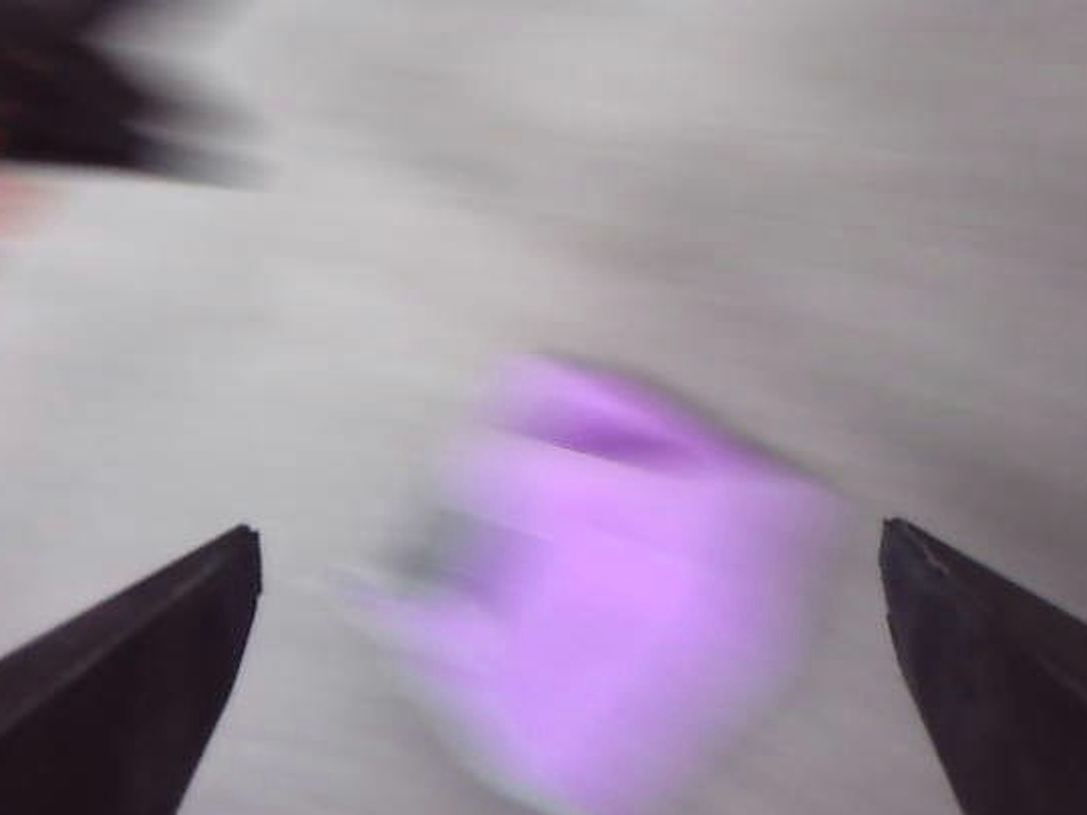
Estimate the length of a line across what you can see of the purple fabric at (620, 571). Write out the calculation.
Actual size: about 13.9 cm
Opposite edges: (503, 776), (704, 425)
Size in pixels = sqrt((704 - 503)^2 + (776 - 425)^2) = 404 px
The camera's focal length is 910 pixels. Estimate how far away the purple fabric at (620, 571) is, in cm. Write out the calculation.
Distance from the camera = focal length * actual size / size in pixels = 910 * 13.9 / 404 = 31.3 cm
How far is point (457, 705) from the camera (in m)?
0.327
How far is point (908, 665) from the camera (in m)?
0.115
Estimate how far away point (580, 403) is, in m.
0.351
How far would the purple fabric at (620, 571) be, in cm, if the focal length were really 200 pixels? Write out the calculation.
Distance from the camera = focal length * actual size / size in pixels = 200 * 13.9 / 404 = 6.9 cm
